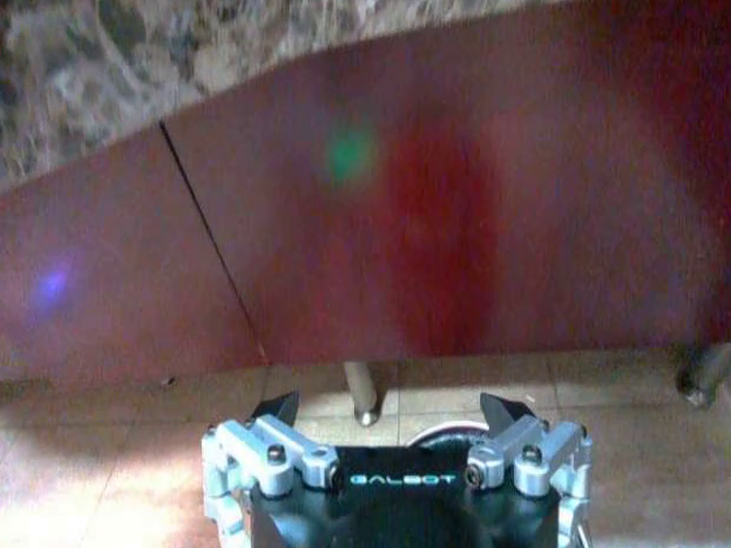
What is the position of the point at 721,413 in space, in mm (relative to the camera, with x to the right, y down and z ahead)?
(612, 180, 642)

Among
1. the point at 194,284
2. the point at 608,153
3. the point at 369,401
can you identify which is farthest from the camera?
the point at 369,401

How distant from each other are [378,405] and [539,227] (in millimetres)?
452

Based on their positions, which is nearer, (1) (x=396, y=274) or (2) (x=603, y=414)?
(1) (x=396, y=274)

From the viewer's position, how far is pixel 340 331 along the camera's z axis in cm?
56.0

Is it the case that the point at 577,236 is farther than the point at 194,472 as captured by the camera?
No

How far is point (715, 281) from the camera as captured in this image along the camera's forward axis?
0.45m

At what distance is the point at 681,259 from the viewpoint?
44.1 cm

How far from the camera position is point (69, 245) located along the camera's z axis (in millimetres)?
518

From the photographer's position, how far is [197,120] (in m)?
0.41

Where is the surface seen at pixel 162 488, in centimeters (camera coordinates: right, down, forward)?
(-41.8, 33.2, 78.1)

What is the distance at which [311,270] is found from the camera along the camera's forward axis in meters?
0.51

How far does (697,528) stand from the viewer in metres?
0.56

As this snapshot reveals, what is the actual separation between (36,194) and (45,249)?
0.250ft

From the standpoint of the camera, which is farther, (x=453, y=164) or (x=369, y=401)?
(x=369, y=401)

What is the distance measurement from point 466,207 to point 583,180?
12.3 cm

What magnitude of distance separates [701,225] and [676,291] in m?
0.08

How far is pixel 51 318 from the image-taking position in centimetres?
60.3

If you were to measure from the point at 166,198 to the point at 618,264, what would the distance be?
549mm

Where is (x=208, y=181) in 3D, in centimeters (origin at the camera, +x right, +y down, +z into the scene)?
(-18.3, -8.1, 44.6)

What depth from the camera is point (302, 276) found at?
1.683 feet

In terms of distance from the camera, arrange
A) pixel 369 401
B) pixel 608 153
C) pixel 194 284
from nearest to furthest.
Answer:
1. pixel 608 153
2. pixel 194 284
3. pixel 369 401

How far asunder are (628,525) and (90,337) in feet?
2.92
